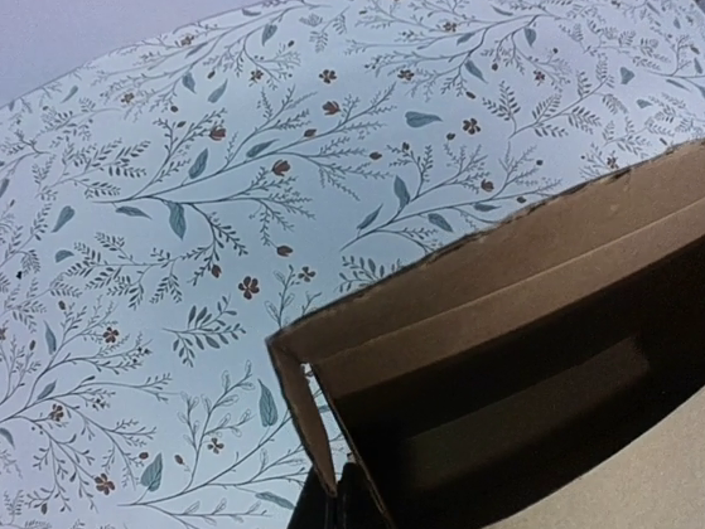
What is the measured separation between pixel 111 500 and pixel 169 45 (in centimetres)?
45.9

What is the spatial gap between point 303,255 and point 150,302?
0.434ft

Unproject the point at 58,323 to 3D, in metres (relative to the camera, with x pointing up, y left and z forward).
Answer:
(-0.053, 0.262, 0.320)

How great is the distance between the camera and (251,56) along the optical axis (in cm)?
39.5

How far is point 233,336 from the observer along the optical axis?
1.030 ft

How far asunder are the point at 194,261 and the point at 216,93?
0.563 ft

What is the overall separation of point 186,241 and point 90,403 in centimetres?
16.2

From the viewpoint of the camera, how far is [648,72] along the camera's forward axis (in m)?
0.384

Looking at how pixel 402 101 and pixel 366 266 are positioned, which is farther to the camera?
pixel 402 101

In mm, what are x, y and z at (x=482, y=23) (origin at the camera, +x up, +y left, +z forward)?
(260, -143, 402)

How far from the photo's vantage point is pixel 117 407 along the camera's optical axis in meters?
0.298

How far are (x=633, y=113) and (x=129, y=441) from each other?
0.563 m

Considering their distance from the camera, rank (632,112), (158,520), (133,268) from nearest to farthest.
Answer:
(158,520), (133,268), (632,112)

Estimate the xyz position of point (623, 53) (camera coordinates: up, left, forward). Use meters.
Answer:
(0.244, -0.318, 0.392)

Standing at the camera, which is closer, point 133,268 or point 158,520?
point 158,520

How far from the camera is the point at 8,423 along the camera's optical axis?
292mm

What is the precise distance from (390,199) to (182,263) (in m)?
0.177

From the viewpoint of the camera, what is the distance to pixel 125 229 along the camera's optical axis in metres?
0.343

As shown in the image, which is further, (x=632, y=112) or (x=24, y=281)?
(x=632, y=112)

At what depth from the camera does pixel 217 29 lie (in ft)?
1.346

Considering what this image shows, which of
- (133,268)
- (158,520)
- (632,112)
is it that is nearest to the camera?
(158,520)

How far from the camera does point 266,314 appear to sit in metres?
0.318

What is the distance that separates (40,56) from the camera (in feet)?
1.206
